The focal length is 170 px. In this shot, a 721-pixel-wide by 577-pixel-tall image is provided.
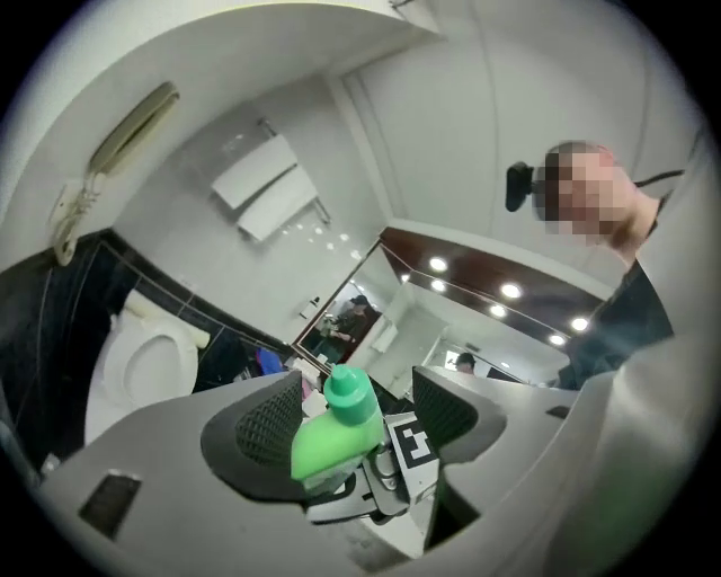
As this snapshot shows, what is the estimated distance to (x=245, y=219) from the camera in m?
0.597

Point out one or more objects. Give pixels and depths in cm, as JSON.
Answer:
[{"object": "cap", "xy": [350, 389], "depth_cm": 9.6}]

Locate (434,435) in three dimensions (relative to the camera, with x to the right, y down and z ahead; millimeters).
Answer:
(49, 96, 82)

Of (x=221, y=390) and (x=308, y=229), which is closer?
(x=221, y=390)

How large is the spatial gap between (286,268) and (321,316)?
436 mm

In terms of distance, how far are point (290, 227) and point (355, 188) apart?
50.2 centimetres

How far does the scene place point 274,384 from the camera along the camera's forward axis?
8.4cm

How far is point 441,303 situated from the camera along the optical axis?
79.20 inches

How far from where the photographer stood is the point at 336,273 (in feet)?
3.860

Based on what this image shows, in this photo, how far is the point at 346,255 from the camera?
1.182 m

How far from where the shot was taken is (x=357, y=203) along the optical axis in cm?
107.9

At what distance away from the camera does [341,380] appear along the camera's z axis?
0.313 ft

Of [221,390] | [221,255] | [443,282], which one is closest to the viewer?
[221,390]

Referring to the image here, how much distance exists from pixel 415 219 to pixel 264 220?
101.2cm

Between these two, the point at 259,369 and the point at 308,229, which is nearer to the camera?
the point at 259,369

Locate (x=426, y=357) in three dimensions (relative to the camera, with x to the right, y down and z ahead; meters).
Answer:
(0.960, 1.015, 2.151)

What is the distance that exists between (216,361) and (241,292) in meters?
0.444

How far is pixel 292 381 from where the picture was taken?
0.310 feet
